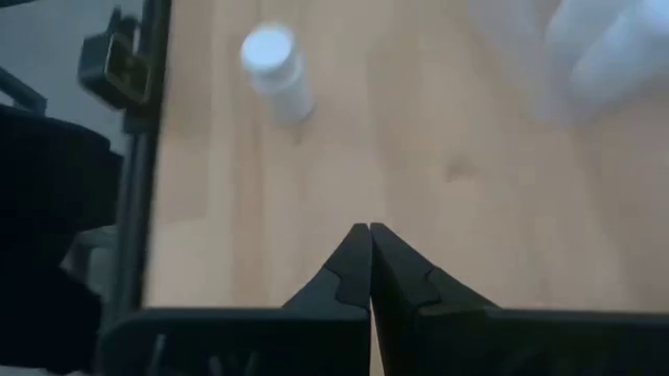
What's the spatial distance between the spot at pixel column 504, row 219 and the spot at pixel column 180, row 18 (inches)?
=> roughly 14.5in
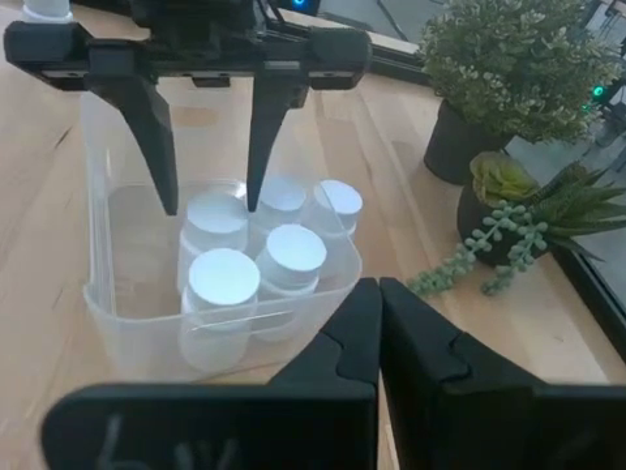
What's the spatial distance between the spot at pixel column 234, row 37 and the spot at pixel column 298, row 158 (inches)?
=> roughly 4.2in
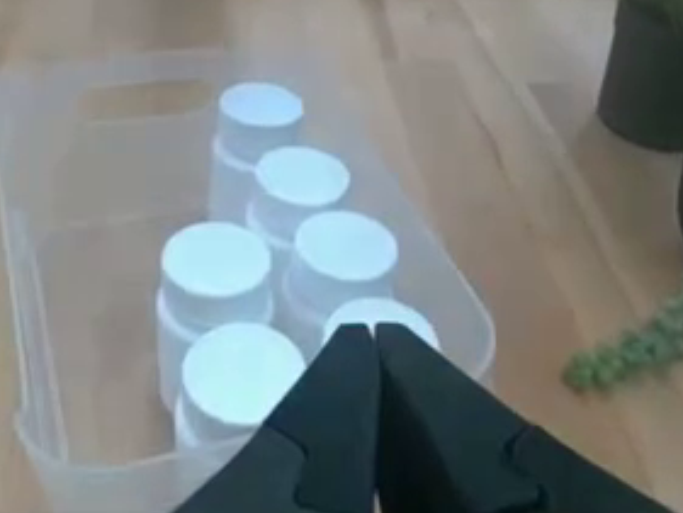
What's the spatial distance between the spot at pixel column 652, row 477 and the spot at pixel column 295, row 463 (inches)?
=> roughly 10.9in
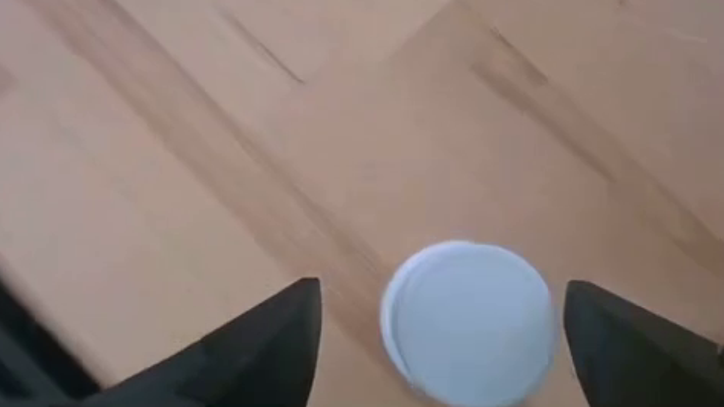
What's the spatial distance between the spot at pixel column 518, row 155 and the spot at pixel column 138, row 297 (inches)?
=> roughly 5.8in
